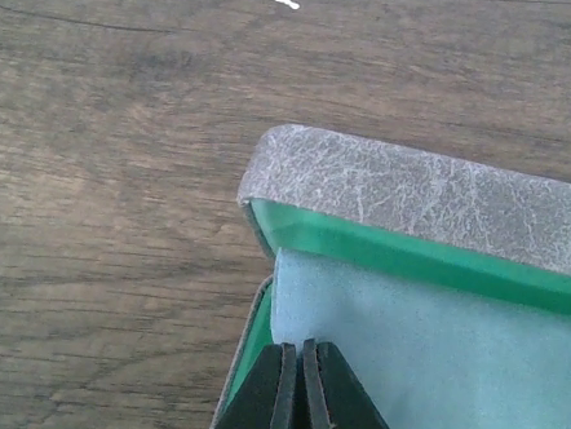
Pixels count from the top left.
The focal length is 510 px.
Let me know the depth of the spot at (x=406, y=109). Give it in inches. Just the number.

7.7

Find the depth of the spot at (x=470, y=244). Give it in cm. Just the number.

8.5

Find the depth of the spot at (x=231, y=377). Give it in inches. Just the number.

5.9

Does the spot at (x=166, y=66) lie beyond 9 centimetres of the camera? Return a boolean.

true

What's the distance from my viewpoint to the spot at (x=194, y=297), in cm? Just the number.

16.7

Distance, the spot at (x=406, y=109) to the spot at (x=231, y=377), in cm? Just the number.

11.8

